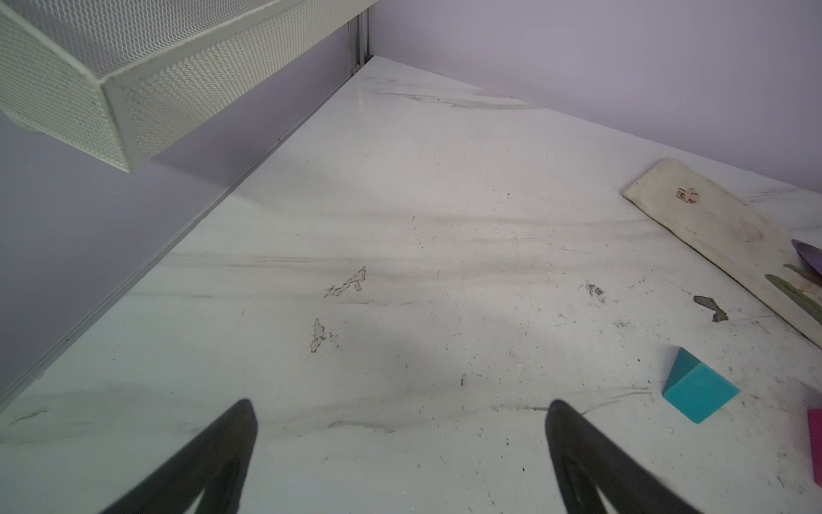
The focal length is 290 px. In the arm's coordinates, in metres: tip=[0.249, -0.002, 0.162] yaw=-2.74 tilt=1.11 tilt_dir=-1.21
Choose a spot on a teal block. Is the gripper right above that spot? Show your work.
Teal block: at (698, 391)
Where the gripper would land: (383, 457)
Gap right in the picture ≈ 0.256 m
Gap up in the picture ≈ 0.041 m
Picture right, in the arm's axes = (cos(yaw), sin(yaw)) = (cos(-2.74), sin(-2.74)) = (-0.920, -0.391)
Picture up, in the arm's axes = (-sin(yaw), cos(yaw)) = (0.391, -0.920)
Move = gap right · picture right + gap up · picture up = 0.256 · (-0.920, -0.391) + 0.041 · (0.391, -0.920) = (-0.219, -0.138) m
Goal = tip + move = (0.249, -0.002) + (-0.219, -0.138) = (0.030, -0.140) m
Length of the move = √((-0.219)² + (-0.138)²) = 0.259 m
Lined up (within 0.02 m)? 0.259 ≥ 0.02, so no
